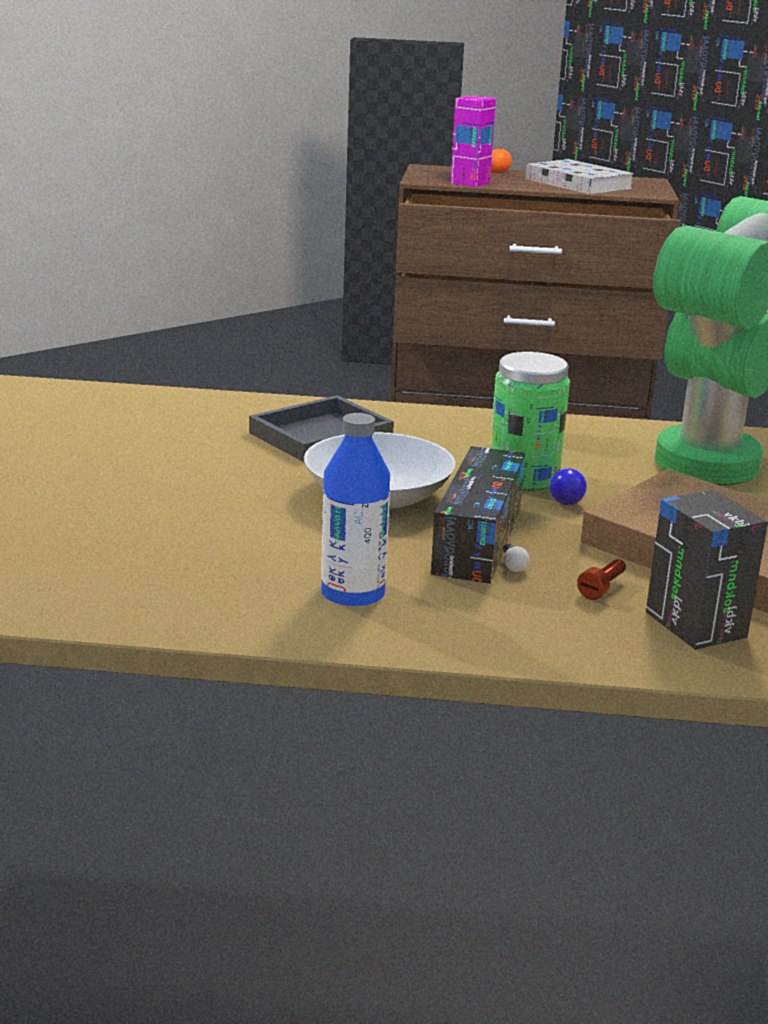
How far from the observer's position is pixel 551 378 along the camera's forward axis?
1.495 meters

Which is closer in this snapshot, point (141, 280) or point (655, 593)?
point (655, 593)

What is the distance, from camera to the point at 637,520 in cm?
139.9

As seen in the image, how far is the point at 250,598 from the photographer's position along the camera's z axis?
1285 millimetres

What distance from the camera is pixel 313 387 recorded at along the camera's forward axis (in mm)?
4240

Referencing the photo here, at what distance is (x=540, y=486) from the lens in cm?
154.7

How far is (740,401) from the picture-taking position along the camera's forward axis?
1.579 m

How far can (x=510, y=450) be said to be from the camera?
1532 mm

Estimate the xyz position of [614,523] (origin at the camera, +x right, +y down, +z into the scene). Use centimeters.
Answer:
(24.5, 1.2, 139.3)

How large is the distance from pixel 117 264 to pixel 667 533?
3632mm

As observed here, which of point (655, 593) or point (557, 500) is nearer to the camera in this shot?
point (655, 593)

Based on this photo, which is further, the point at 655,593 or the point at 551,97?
the point at 551,97

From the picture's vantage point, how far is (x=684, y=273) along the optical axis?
1485 millimetres

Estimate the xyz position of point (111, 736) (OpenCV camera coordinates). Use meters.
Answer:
(-0.504, 0.415, 2.418)

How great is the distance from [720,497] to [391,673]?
1.177 feet

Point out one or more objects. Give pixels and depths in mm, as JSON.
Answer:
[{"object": "bottle", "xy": [355, 517], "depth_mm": 1239}, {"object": "box", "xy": [705, 568], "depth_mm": 1194}]

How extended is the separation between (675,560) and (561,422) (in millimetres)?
339

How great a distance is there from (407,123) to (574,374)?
1391mm
